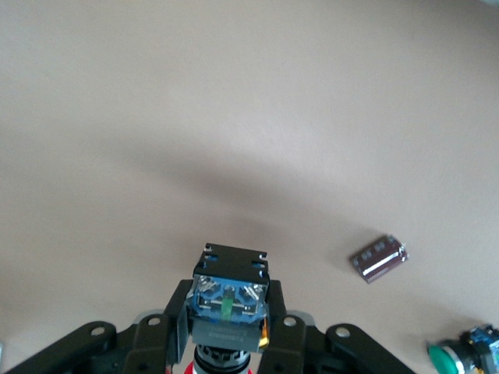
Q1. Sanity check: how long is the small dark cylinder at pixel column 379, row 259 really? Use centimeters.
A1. Approximately 5.5cm.

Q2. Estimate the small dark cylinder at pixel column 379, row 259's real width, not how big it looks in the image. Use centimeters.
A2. Approximately 3.3cm.

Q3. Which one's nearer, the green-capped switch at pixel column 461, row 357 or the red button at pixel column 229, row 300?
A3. The red button.

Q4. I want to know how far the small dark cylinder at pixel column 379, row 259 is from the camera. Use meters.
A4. Approximately 0.315m.

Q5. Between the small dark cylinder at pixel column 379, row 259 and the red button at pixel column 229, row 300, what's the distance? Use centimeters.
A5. Approximately 23.5cm.

